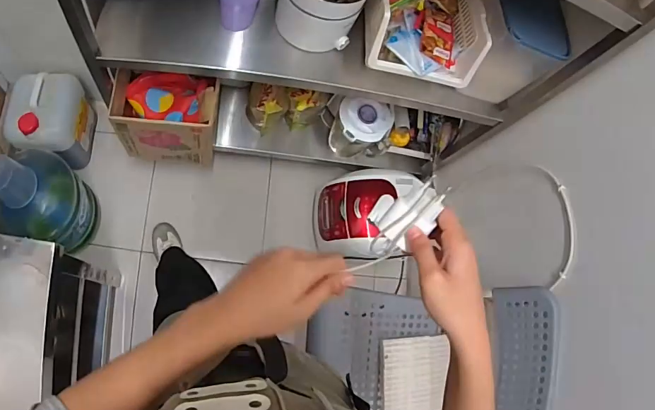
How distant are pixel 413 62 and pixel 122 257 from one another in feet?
3.483

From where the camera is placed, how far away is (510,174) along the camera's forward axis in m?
0.960

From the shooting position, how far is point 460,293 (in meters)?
0.356

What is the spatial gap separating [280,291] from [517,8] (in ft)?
2.316

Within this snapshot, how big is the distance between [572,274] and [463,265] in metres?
0.563

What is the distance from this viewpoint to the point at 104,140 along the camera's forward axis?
139.4 cm

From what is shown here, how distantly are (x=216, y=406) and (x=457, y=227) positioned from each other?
0.817 feet

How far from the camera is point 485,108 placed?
97.8 centimetres

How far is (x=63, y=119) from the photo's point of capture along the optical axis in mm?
1038

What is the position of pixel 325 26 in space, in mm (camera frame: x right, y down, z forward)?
(4, -358, 819)

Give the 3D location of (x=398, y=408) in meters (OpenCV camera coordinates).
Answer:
(0.188, 0.497, 0.974)

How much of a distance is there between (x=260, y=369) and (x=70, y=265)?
2.335ft

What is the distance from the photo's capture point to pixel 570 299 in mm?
752

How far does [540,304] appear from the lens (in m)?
0.816

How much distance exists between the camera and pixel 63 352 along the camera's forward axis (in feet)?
2.720

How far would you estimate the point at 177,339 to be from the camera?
0.346 metres

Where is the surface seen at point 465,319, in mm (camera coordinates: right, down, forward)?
(121, 98, 353)
